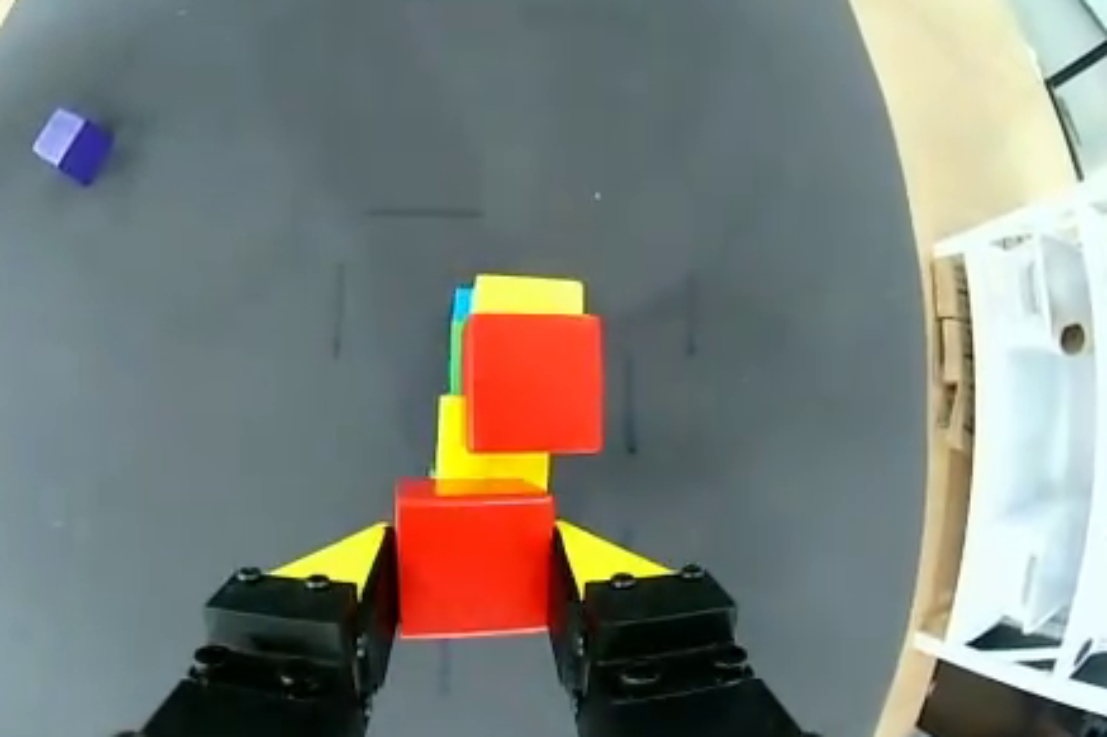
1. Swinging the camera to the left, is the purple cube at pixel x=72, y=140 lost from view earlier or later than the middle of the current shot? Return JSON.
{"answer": "later"}
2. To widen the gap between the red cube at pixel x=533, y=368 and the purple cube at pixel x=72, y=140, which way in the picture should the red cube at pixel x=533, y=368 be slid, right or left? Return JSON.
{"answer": "right"}
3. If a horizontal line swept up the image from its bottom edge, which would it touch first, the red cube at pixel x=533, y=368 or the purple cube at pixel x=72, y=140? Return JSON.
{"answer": "the red cube"}
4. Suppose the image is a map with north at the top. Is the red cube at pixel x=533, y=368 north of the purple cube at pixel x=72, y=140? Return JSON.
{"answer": "no"}
